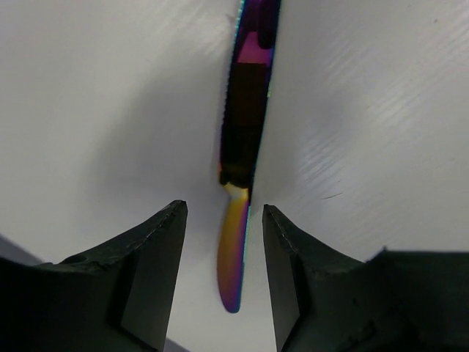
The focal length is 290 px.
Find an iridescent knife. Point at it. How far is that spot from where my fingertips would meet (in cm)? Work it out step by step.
Where the fingertips would meet: at (222, 211), depth ≈ 14.9 cm
Iridescent knife: at (256, 29), depth ≈ 11.7 cm
Ahead = object depth − fingertip depth = 11.7 − 14.9 = -3.2 cm
Right of the fingertips ≈ 1.5 cm
Down from the fingertips ≈ -7.8 cm
Straight-line distance = √(ahead² + right² + down²) = √((-3.2)² + 1.5² + (-7.8)²) = 8.6 cm
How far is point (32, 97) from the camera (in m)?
0.144
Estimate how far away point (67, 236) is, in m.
0.189
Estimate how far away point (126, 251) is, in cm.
8.3
